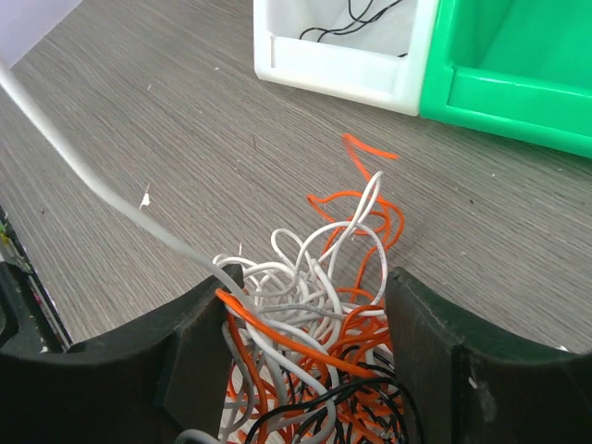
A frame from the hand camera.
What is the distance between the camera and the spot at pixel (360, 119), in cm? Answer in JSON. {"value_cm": 26.6}
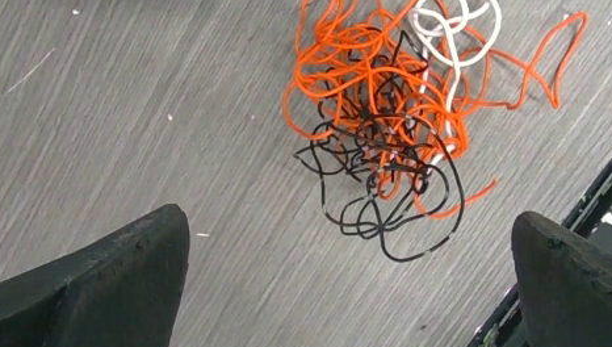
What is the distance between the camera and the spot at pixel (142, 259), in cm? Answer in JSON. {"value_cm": 12.2}
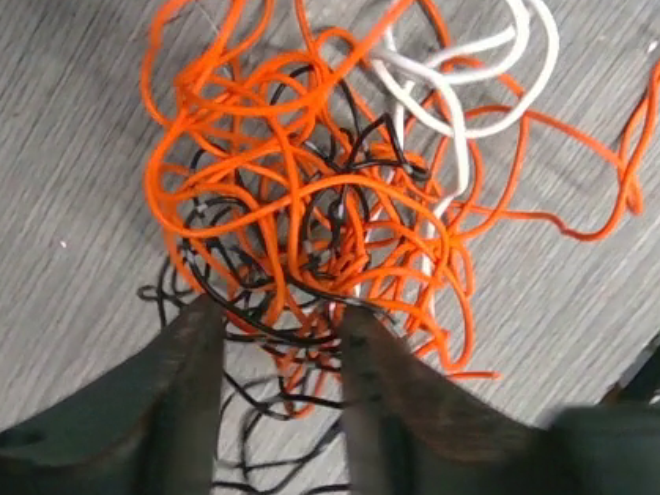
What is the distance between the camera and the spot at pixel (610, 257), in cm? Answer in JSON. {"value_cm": 22.0}
